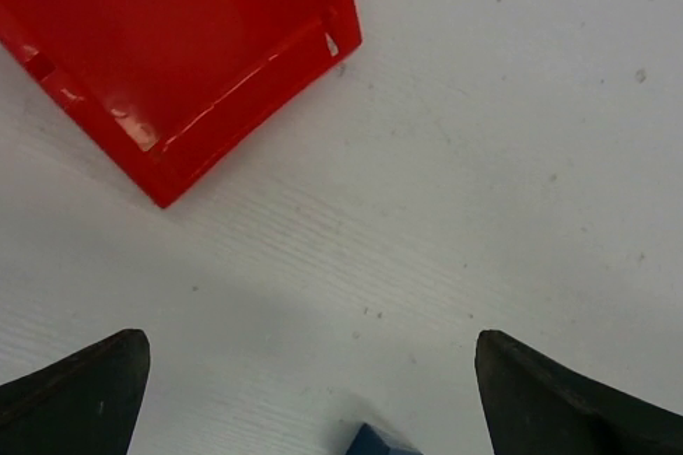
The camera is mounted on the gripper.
1. The red plastic bin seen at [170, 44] sideways from the fingers: how far?
left by 68 mm
2. What advance is still needed to bring the fingertips level with the red plastic bin?
around 169 mm
